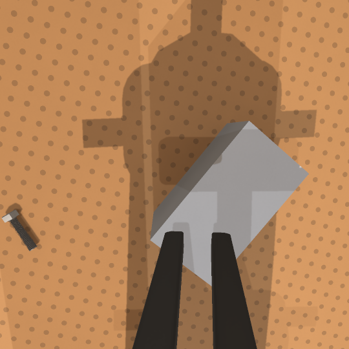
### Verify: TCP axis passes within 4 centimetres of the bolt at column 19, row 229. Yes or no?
No

